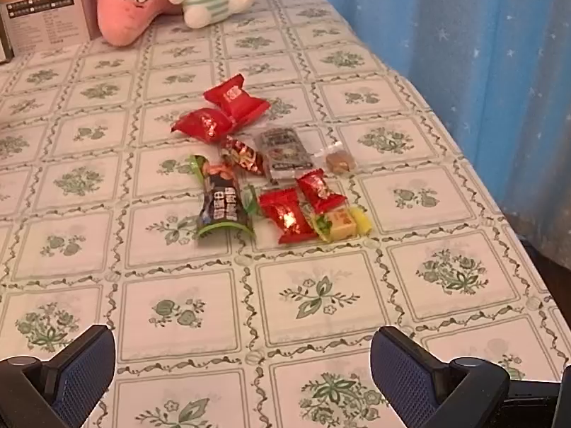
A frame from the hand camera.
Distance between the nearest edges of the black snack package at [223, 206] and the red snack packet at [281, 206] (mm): 12 millimetres
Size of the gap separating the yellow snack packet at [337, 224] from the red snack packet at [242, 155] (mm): 81 millimetres
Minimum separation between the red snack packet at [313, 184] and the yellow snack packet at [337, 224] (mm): 12 millimetres
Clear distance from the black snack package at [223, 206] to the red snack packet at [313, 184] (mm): 48 millimetres
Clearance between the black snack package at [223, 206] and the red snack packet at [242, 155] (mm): 10 millimetres
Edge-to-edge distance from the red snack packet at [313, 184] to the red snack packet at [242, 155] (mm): 46 millimetres
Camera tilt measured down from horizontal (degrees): 42 deg
